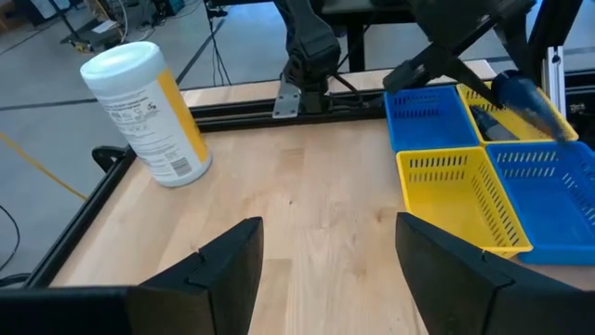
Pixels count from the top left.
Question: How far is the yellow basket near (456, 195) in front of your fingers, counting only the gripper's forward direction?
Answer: 10.9 inches

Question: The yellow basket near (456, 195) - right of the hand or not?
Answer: yes

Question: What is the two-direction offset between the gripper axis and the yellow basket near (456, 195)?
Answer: right 7.9 inches, down 4.6 inches

